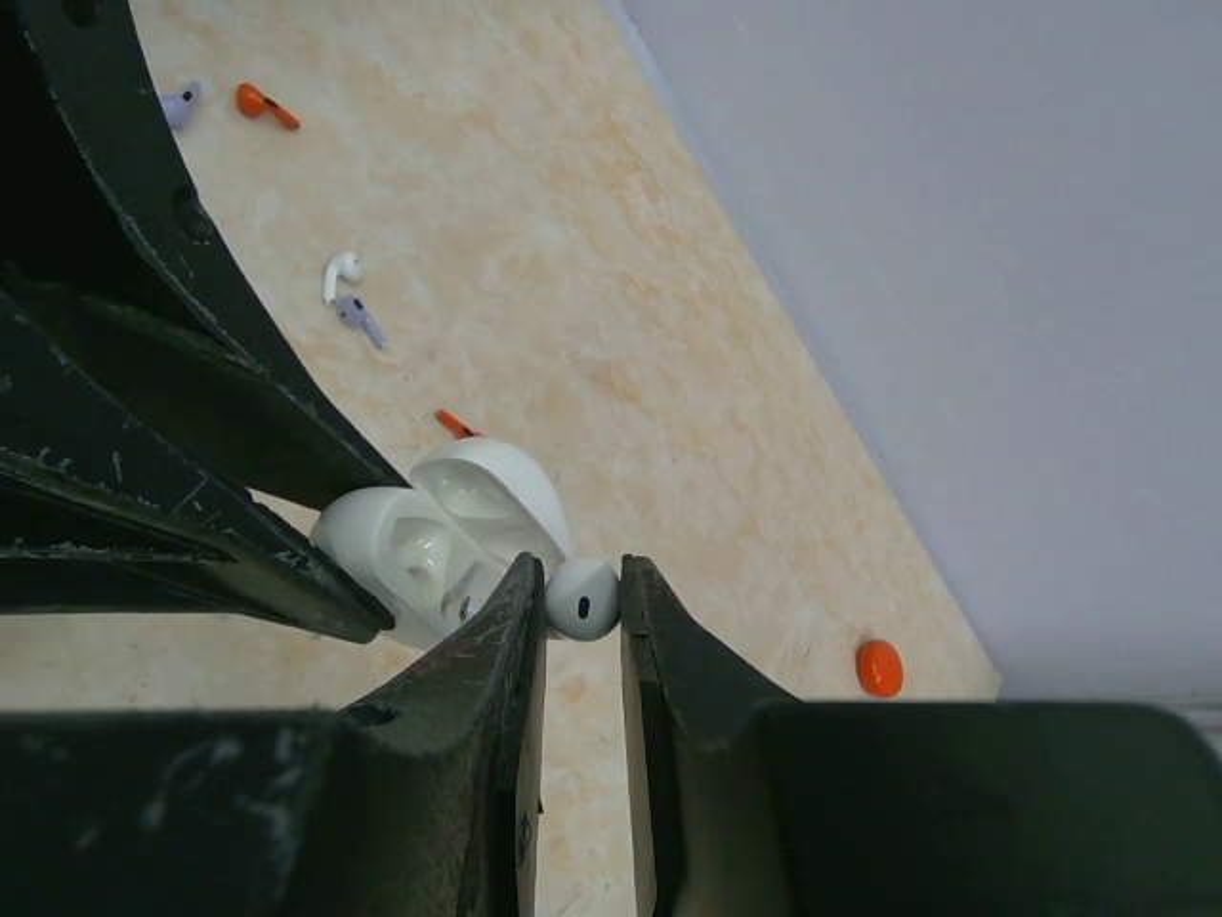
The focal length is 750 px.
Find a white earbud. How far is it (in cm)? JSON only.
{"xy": [583, 591], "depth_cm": 14.1}
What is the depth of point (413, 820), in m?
0.047
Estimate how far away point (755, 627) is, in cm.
55.4
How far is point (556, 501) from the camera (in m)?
0.164
